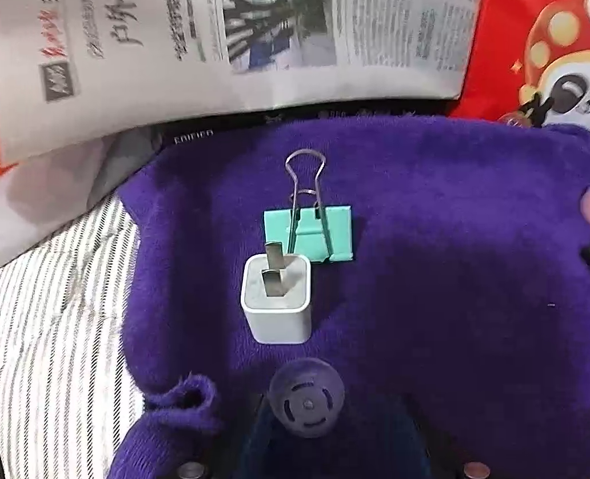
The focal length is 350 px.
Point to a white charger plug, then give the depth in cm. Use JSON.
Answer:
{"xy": [276, 297], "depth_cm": 12.9}

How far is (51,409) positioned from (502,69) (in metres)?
0.342

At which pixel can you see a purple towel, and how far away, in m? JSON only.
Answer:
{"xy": [453, 284], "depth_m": 0.160}

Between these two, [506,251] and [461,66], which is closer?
[506,251]

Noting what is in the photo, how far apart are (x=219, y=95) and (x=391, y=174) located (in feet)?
0.365

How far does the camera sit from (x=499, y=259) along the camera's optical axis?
0.170 metres

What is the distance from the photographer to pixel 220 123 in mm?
206

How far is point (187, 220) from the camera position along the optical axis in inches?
6.54

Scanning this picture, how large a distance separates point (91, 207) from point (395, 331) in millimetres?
216

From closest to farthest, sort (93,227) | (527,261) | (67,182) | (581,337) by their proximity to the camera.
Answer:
(581,337), (527,261), (67,182), (93,227)

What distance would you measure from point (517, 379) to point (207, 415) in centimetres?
13.2

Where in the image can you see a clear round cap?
(305, 405)

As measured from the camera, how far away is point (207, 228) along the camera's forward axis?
177 mm

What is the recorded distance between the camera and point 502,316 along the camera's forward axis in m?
0.147

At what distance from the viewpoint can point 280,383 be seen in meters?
0.130

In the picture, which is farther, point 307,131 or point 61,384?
point 307,131

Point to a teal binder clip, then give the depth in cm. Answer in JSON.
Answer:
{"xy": [310, 229], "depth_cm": 16.7}

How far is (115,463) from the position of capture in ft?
0.282

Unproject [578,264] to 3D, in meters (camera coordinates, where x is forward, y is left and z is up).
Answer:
(0.167, -0.175, -0.005)

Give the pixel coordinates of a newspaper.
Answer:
[247,15]

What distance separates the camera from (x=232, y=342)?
14.5 cm

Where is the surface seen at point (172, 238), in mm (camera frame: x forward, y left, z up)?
(152, 55, 2)
